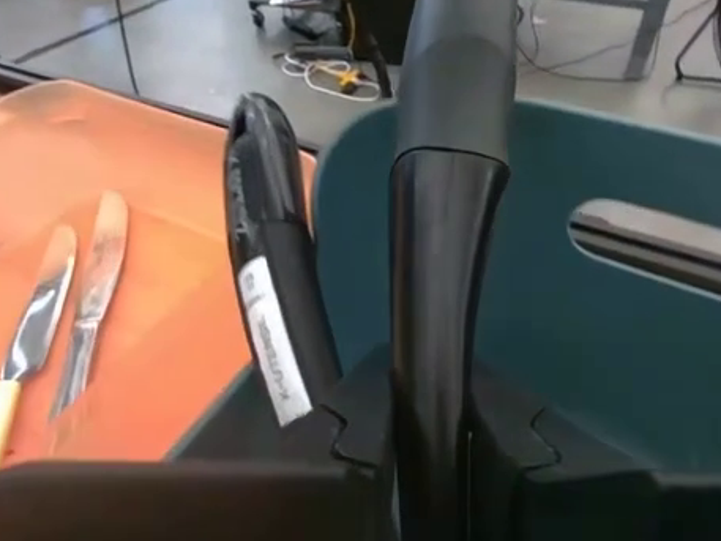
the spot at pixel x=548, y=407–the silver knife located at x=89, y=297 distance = 0.240 meters
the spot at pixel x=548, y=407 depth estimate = 0.075 meters
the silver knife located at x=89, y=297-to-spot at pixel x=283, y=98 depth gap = 1.919 meters
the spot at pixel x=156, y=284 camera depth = 0.260 meters
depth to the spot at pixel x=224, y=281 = 0.259 meters
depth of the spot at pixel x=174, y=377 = 0.221 meters
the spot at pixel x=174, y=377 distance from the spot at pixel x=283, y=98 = 2.111 meters
